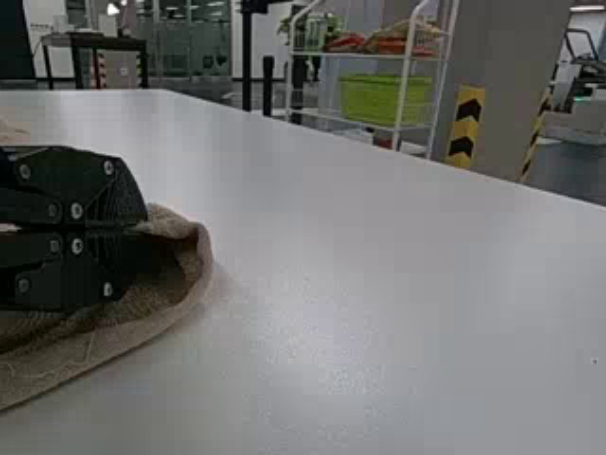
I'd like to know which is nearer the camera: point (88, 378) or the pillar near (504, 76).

The closer one is point (88, 378).

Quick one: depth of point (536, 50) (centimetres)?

Estimated at 230.2 centimetres.

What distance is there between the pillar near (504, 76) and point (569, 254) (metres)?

Just about 2.307 metres.

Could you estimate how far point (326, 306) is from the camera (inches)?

Depth: 7.8 inches.

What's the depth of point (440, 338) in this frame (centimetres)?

18.1 centimetres.

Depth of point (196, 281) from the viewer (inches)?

I'd say 7.7 inches.

